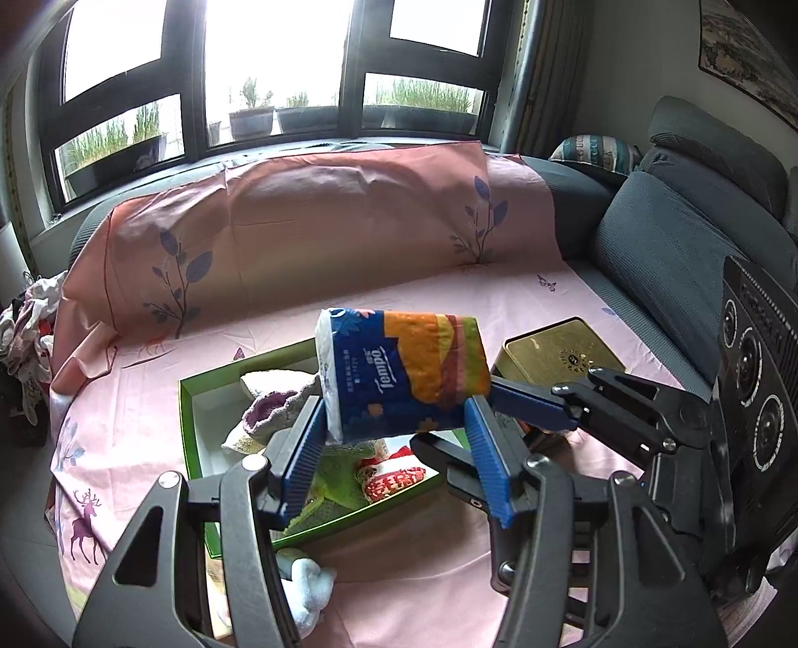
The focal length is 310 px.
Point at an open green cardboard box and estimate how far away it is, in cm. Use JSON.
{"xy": [192, 434], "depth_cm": 25.5}
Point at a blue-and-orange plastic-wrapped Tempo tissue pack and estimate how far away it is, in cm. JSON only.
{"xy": [402, 372], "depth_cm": 11.4}
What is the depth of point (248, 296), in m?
0.479
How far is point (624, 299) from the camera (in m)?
0.652
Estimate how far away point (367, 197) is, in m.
0.502
